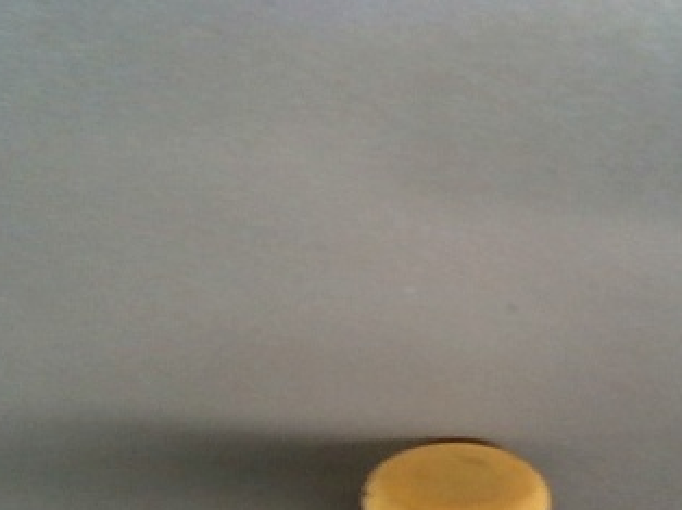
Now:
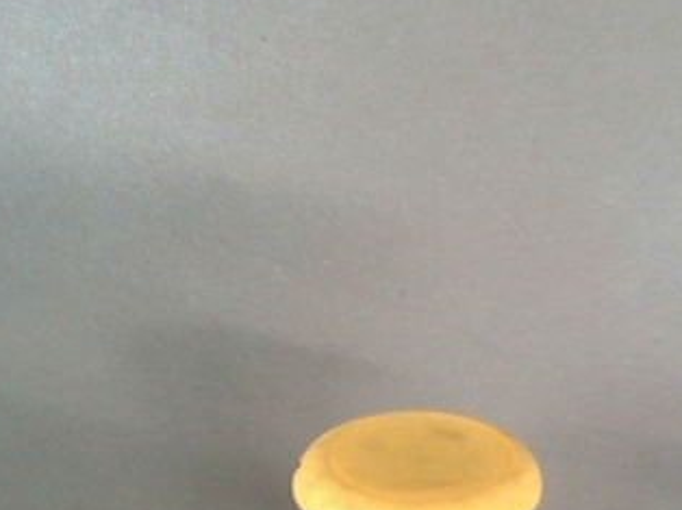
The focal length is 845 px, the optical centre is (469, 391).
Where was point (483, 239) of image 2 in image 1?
[604, 224]
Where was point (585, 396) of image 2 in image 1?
out of view
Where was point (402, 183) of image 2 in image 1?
[491, 171]
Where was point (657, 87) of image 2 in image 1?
out of view
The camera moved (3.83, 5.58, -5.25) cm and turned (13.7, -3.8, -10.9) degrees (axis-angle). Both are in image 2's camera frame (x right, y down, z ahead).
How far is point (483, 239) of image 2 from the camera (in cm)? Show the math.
Same point in image 1: (604, 224)
Lens distortion: small
With the camera's turn undone = (604, 224) rotated by (-13.7, 3.8, 10.9) degrees = (670, 460)
Shift in y = 460 − 239 = 221 px
Pixels from centre = 460 − 391 = 69 px
Depth = (focal length × move down − pixels from centre × move ahead) ÷ shift = (845 × 5.58 − 69 × (-5.25)) ÷ 221 = (4715.1 − (-362.25)) ÷ 221 = 5077.35 ÷ 221 = 23.0 cm
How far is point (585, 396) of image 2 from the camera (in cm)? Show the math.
Same point in image 1: out of view, so can't triangulate
Depth by eye ≈ 23.6 cm
